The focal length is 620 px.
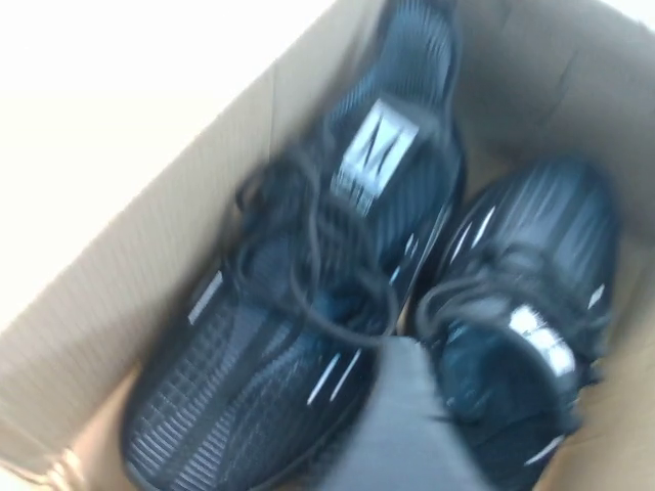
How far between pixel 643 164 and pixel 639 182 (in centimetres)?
1.2

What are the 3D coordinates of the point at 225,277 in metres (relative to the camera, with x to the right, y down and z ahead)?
(-0.043, 0.008, 0.273)

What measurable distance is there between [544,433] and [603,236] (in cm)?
10.3

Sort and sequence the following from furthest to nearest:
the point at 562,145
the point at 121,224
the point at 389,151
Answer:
the point at 562,145 → the point at 389,151 → the point at 121,224

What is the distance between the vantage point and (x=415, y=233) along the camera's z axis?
273 mm

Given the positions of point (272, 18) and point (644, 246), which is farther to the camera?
point (644, 246)

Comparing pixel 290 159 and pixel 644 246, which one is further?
pixel 644 246

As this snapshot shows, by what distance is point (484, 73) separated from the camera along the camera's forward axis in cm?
33.5

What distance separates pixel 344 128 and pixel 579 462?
178 millimetres

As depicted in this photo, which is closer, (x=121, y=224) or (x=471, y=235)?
(x=121, y=224)

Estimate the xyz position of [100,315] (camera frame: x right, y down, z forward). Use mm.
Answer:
(-86, 22, 240)

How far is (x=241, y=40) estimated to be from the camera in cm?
26.3

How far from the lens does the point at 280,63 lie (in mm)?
251

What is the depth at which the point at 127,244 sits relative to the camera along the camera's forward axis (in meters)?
0.228

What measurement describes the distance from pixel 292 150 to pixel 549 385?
143 millimetres

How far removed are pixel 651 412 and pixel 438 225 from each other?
0.374ft

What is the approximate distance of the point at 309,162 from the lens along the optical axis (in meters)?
0.266

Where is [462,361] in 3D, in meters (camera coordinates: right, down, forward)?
(0.055, 0.041, 0.248)

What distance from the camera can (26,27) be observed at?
12.47 inches

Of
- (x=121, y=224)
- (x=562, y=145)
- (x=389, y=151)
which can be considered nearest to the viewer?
(x=121, y=224)

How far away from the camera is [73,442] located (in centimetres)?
27.9

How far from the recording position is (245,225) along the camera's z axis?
0.276 meters

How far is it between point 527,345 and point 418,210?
75 mm
